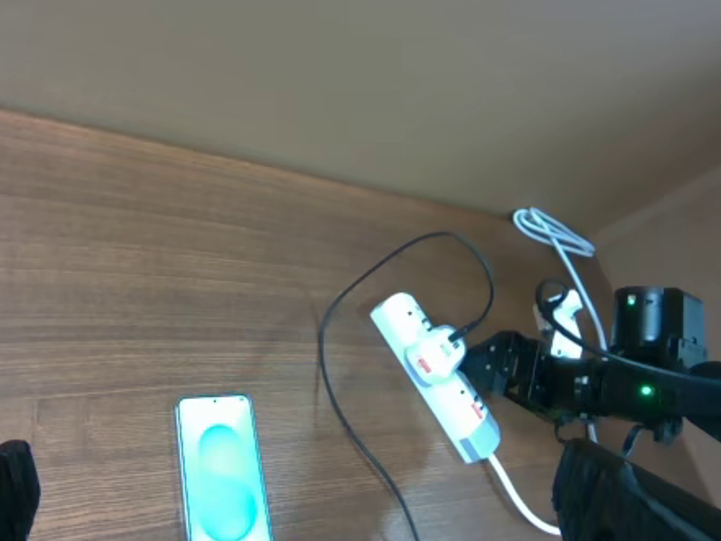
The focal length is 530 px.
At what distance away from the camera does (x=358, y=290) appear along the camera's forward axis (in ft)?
2.105

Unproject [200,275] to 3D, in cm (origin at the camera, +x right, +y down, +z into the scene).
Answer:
(-16.1, 0.5, 51.8)

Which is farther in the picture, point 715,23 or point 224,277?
point 715,23

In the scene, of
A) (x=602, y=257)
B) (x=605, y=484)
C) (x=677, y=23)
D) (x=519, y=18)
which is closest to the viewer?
(x=605, y=484)

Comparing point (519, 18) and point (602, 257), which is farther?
point (602, 257)

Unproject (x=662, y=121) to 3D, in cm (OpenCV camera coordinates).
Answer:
(41.1, -20.4, 77.8)

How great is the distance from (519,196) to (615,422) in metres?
0.367

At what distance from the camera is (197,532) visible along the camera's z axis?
1.302 ft

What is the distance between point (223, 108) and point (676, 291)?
1.567ft

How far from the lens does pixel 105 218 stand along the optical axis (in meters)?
0.484

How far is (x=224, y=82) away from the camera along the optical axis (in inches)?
20.67

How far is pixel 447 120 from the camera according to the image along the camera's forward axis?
0.666m

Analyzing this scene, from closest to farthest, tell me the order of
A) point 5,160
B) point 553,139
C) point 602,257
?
point 5,160
point 553,139
point 602,257

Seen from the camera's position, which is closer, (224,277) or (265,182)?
(224,277)

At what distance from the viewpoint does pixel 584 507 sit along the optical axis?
0.295 ft

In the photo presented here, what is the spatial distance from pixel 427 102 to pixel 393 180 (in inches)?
5.85

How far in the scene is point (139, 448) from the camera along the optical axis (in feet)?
1.333

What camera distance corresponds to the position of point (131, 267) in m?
0.477

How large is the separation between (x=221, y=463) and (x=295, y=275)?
228 millimetres

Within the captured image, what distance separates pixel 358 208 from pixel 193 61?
0.295 meters

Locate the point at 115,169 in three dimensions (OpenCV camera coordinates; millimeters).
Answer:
(-250, -104, 516)

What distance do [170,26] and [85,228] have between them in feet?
0.646

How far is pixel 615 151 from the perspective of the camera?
0.818 meters
